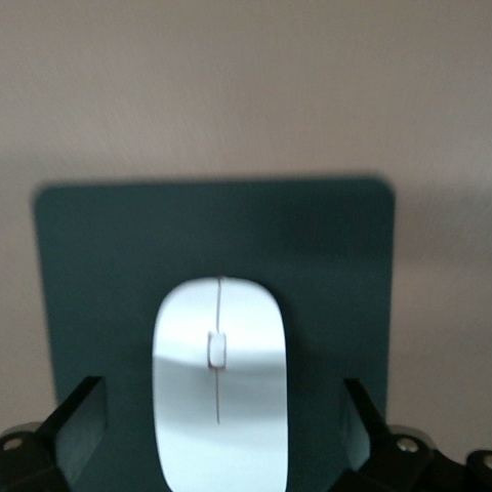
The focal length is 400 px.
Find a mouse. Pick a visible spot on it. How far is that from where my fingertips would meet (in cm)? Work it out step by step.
Where the fingertips would meet: at (223, 400), depth ≈ 16.4 cm
Mouse: at (218, 347), depth ≈ 16.1 cm
Forward = object depth − fingertip depth = 16.1 − 16.4 = -0.3 cm
Right of the fingertips ≈ -0.2 cm
Down from the fingertips ≈ -2.3 cm
Total distance = √(forward² + right² + down²) = √((-0.3)² + (-0.2)² + (-2.3)²) = 2.3 cm
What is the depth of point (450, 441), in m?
0.186
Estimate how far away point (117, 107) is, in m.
0.174
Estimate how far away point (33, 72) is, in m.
0.175
